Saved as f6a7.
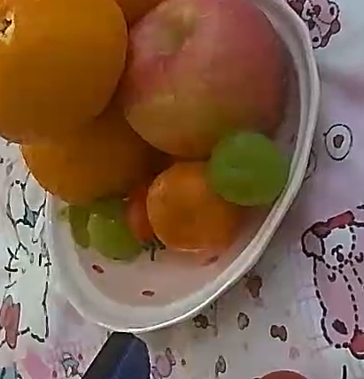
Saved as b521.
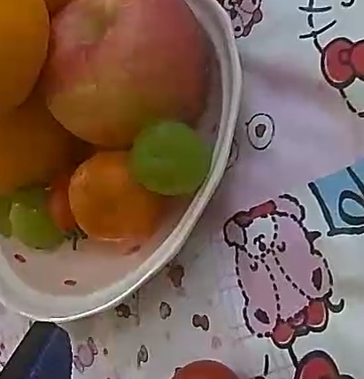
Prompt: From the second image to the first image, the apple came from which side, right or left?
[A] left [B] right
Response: A

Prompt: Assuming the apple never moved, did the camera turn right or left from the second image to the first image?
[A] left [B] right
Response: A

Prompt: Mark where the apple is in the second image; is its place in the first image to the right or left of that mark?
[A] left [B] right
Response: B

